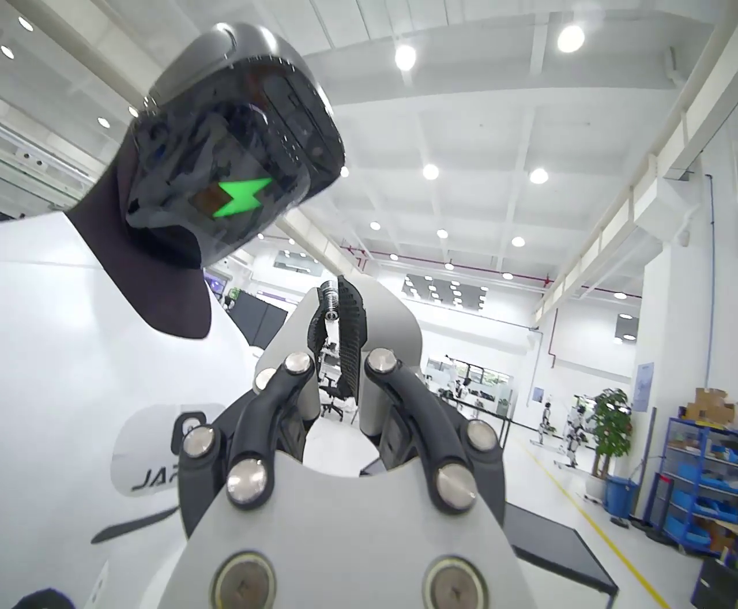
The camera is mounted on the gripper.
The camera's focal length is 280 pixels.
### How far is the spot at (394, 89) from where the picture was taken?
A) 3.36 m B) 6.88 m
A

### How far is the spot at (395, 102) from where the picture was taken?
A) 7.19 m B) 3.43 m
B

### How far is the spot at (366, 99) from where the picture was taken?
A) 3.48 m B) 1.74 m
A

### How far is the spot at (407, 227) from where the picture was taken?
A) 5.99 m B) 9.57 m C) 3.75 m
A

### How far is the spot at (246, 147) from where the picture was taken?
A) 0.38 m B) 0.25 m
B

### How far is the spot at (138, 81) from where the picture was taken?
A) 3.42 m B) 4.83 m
A

